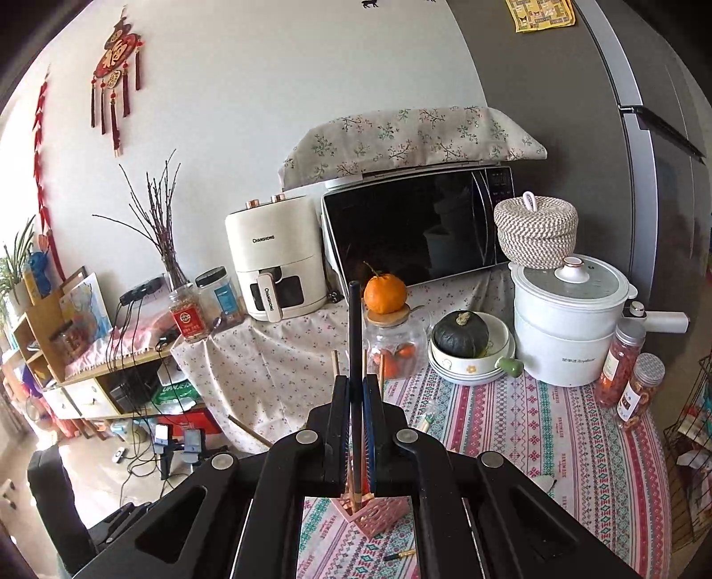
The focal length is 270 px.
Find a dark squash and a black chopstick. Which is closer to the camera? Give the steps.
Dark squash: at (460, 333), depth ≈ 44.5 cm
Black chopstick: at (354, 329), depth ≈ 14.1 cm
Depths: 14.1 < 44.5
Closer to the camera: black chopstick
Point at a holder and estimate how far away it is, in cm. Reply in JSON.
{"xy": [378, 512], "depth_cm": 24.4}
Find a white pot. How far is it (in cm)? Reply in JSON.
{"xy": [569, 320], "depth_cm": 31.1}
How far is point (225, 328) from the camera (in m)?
0.673
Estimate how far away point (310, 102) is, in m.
0.661
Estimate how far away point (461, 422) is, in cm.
39.4
